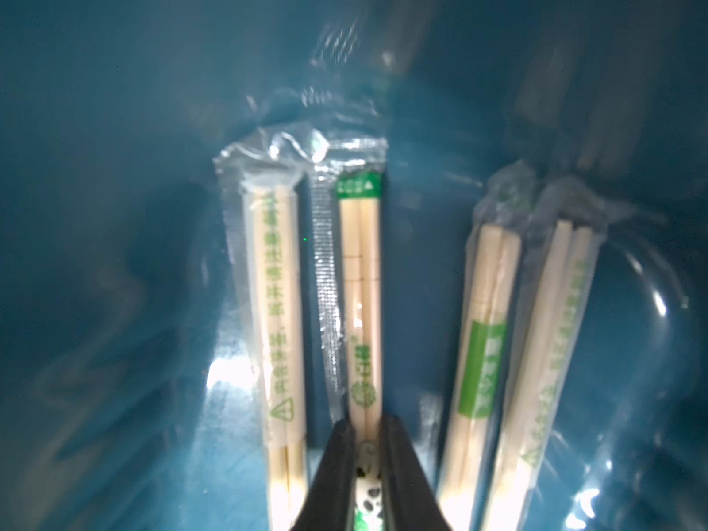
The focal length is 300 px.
**Question:** Depth reading at the spot at pixel (298,332)?
A. 8.9 cm
B. 5.2 cm
C. 3.0 cm
**Answer:** A. 8.9 cm

**Question:** Tell me how far it is between the spot at pixel (542,278) and the spot at pixel (298,332).
A. 14.9 cm
B. 7.5 cm
**Answer:** B. 7.5 cm

**Question:** What is the depth value of the spot at pixel (275,268)?
A. 13.1 cm
B. 8.5 cm
**Answer:** B. 8.5 cm

**Question:** Along the viewing direction, how far away is the spot at pixel (329,204)?
A. 16.2 cm
B. 31.1 cm
C. 8.5 cm
**Answer:** C. 8.5 cm

